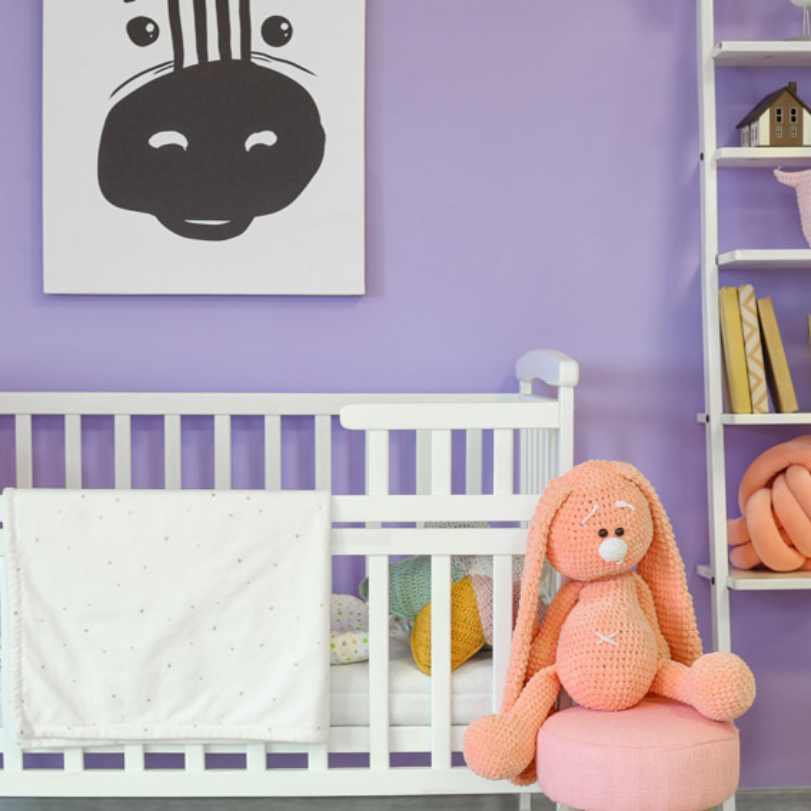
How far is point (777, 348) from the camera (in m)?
1.914
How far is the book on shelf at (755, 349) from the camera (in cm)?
190.6
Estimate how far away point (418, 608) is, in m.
1.610
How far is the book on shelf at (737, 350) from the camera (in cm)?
190.7
